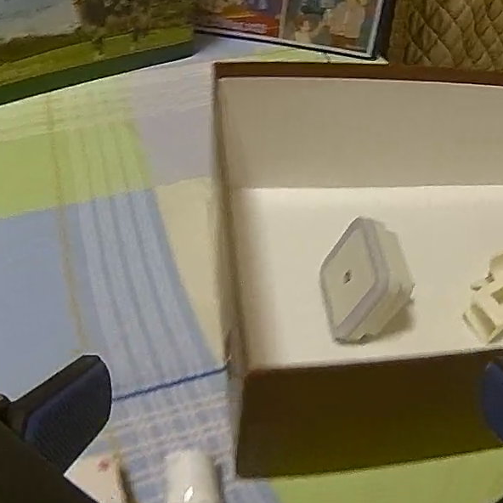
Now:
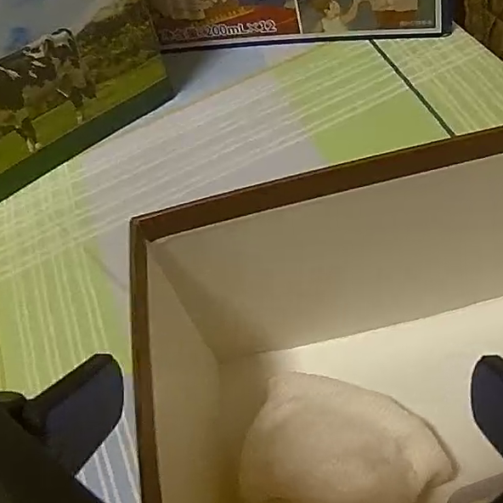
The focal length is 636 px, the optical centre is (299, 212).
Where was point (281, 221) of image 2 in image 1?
[285, 86]
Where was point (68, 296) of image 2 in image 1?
[111, 145]
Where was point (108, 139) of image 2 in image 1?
[143, 70]
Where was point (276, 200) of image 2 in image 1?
[286, 73]
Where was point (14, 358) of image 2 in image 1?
[69, 171]
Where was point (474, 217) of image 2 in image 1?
[378, 116]
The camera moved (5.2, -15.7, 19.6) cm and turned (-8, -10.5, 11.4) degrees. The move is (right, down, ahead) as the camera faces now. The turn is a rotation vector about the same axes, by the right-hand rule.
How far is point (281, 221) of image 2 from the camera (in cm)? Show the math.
Match in image 1: (285, 86)
Lens distortion: small
Without the rotation = (285, 86) rotated by (8, 10.5, -11.4) degrees = (368, -17)
Shift in y = -17 - 221 = -238 px
Pixels from centre = -17 - 212 = -229 px
Depth = (focal length × move down - pixels from centre × move ahead) / shift = (636 × (-15.7) - (-229) × 19.6) / (-238) = (-9985.2 - (-4488.4)) / (-238) = -5496.8 / (-238) = 23.1 cm
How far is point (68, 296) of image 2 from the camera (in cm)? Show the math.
Match in image 1: (111, 145)
Lens distortion: too large to triangulate
Estimated depth ≈ 34.5 cm
